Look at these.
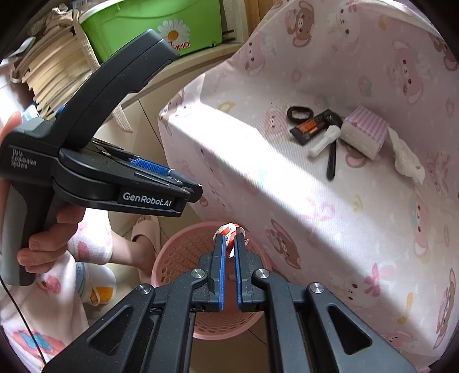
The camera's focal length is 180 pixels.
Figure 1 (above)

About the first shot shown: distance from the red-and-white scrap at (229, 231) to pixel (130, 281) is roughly six hundred six millimetres
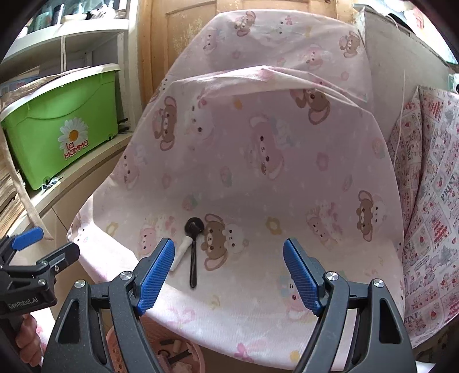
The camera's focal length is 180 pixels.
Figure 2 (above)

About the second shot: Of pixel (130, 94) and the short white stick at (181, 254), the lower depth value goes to the short white stick at (181, 254).
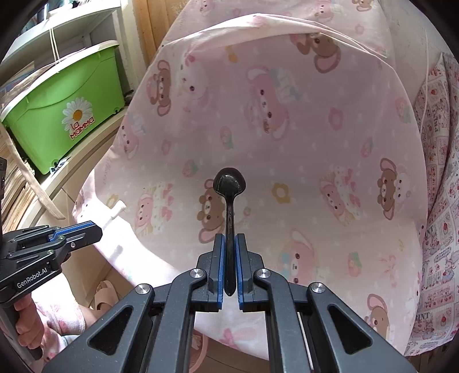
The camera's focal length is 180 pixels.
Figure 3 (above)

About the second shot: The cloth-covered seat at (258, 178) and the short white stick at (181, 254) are one hundred fifty-three millimetres apart.
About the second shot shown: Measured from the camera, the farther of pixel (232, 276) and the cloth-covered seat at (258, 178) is the cloth-covered seat at (258, 178).
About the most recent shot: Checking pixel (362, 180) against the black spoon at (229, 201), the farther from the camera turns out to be pixel (362, 180).
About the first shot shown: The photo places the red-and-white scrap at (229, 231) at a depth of one hundred thirty-three millimetres.
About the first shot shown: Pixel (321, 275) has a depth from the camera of one hundred forty-seven millimetres.
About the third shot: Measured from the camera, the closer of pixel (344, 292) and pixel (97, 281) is pixel (344, 292).
